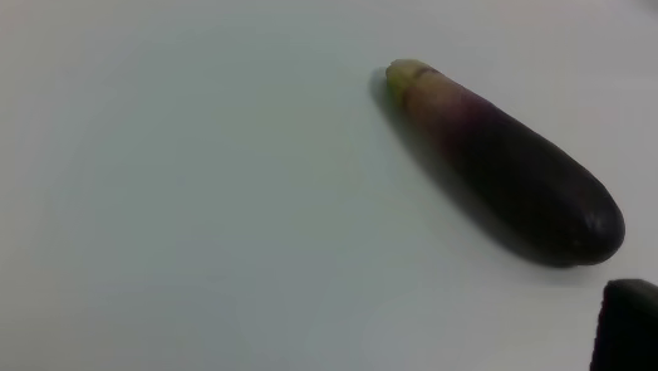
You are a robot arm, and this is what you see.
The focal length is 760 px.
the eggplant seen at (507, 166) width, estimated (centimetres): 4.4
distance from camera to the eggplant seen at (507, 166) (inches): 15.4
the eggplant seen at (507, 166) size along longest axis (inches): 6.0
